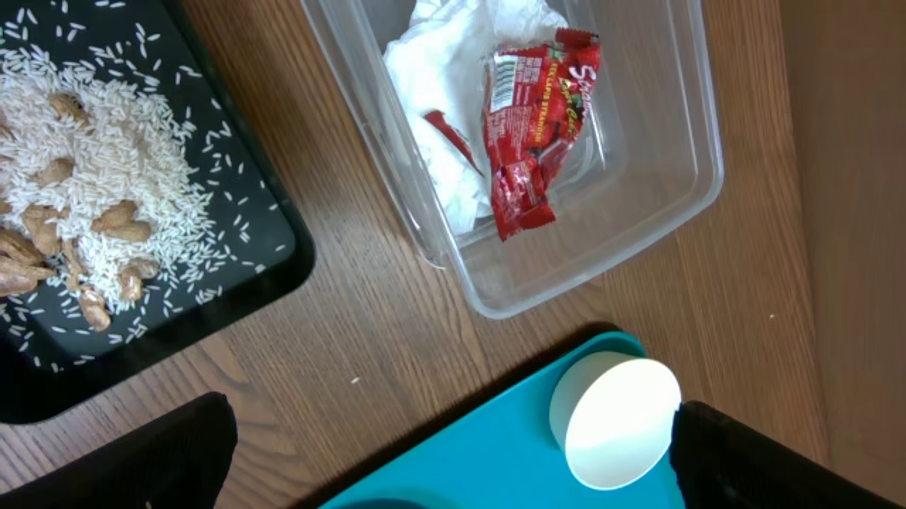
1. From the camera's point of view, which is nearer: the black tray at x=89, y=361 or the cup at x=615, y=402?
The black tray
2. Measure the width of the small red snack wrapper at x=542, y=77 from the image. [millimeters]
61 millimeters
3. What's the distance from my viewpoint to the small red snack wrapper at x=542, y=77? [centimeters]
26.8 centimeters
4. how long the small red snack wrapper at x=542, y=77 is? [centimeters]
11.3 centimeters
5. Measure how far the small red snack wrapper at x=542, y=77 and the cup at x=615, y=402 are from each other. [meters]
0.265 meters
